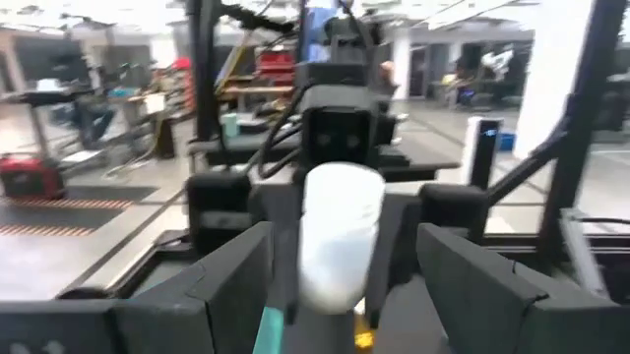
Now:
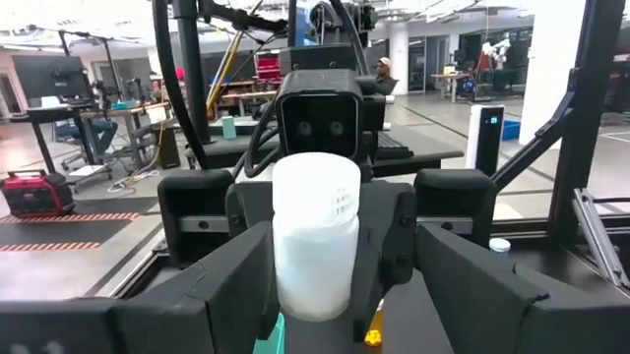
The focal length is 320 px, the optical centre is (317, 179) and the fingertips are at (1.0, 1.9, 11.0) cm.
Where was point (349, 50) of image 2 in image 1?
[363, 68]
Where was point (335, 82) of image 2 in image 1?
[353, 100]
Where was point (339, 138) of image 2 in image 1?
[353, 149]
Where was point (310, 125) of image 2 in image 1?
[330, 137]
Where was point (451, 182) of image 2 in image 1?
[450, 197]
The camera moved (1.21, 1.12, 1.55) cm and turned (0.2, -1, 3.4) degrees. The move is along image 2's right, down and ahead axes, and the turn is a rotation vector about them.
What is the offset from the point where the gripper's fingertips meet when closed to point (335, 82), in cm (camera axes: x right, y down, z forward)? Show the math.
In image 1: (353, 100)
Lens distortion: small
Corrected for the turn = (353, 100) rotated by (-0.2, 1, -3.4) degrees = (354, 99)
Shift in x = 354 - 335 = 19 px
Pixels from centre = 354 - 317 = 37 px
Depth = (focal length * move right - pixels from centre * move ahead) / shift = (320 * 1.21 - 37 * 1.55) / 19 = (387.2 - 57.35) / 19 = 329.85 / 19 = 17.4 cm
Right of the camera = (x - centre x) * depth / focal length = (335 - 317) * 17.4 / 320 = 1.0 cm
Down from the camera = (y - centre y) * depth / focal length = (82 - 179) * 17.4 / 320 = -5.3 cm
From the fingertips = (right, down, depth) - fingertips = (1.0, -5.3, 17.4) - (1.0, 1.9, 11.0) = (0.0, -7.2, 6.4) cm
Would closing now pinch that exact spot? no
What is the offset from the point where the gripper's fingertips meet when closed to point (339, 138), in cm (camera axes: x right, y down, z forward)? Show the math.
In image 1: (353, 149)
Lens distortion: small
Corrected for the turn = (353, 149) rotated by (-0.2, 1, -3.4) degrees = (357, 148)
Shift in x = 357 - 339 = 18 px
Pixels from centre = 357 - 317 = 40 px
Depth = (focal length * move right - pixels from centre * move ahead) / shift = (320 * 1.21 - 40 * 1.55) / 18 = (387.2 - 62) / 18 = 325.2 / 18 = 18.1 cm
Right of the camera = (x - centre x) * depth / focal length = (339 - 317) * 18.1 / 320 = 1.2 cm
Down from the camera = (y - centre y) * depth / focal length = (138 - 179) * 18.1 / 320 = -2.3 cm
From the fingertips = (right, down, depth) - fingertips = (1.2, -2.3, 18.1) - (1.0, 1.9, 11.0) = (0.2, -4.2, 7.1) cm
Would closing now pinch that exact spot? no
